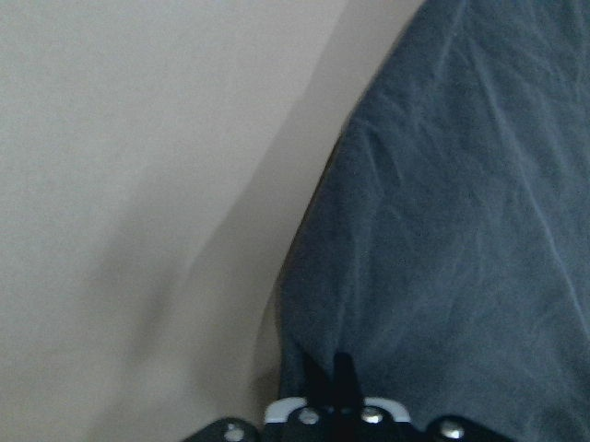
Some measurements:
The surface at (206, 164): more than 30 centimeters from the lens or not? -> No
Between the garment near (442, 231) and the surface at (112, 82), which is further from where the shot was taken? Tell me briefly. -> The garment near (442, 231) is the more distant one.
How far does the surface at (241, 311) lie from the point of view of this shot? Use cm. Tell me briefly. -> Approximately 17.7 centimeters.
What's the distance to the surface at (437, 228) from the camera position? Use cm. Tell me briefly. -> That's 21.5 centimeters.
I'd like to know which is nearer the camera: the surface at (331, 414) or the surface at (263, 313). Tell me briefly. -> The surface at (331, 414) is in front.
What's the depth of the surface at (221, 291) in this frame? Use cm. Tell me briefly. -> About 17.3 centimeters.
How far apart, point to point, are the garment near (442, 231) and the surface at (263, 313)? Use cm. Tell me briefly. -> My estimate is 10.0 centimeters.
